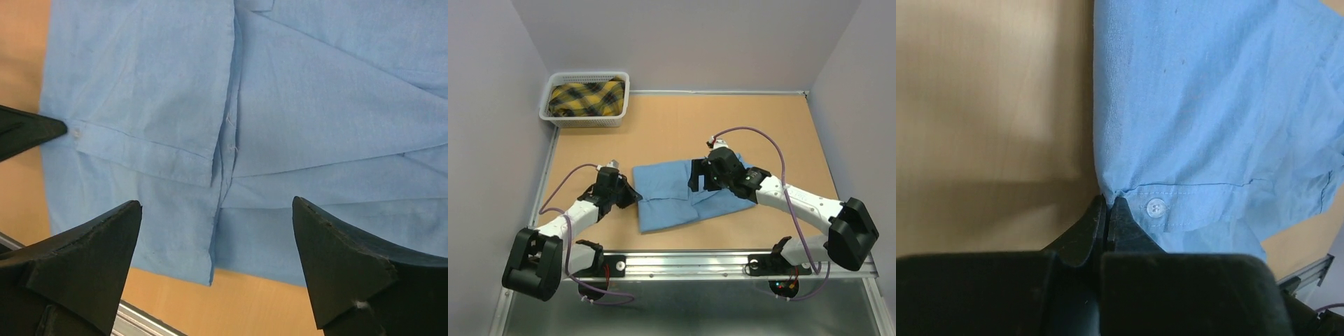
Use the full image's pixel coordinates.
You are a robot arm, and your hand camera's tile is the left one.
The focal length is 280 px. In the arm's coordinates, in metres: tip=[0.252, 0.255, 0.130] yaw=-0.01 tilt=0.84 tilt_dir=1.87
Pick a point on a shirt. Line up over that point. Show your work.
Shirt: at (315, 105)
Going straight down, the gripper lands at: (253, 185)
Error right in the image ≈ 0.048 m
Error up in the image ≈ 0.061 m
Image right, in the arm's axes = (cos(yaw), sin(yaw)) = (cos(-0.01), sin(-0.01)) = (1.000, -0.010)
Image up, in the arm's axes = (-sin(yaw), cos(yaw)) = (0.010, 1.000)
Move = error right × image right + error up × image up = 0.048 × (1.000, -0.010) + 0.061 × (0.010, 1.000) = (0.049, 0.061) m
Target = tip + move = (0.252, 0.255) + (0.049, 0.061) = (0.301, 0.316) m
Distance to move = √(0.049² + 0.061²) = 0.078 m
Lined up to begin with (within 0.02 m)? 0.078 ≥ 0.02, so no
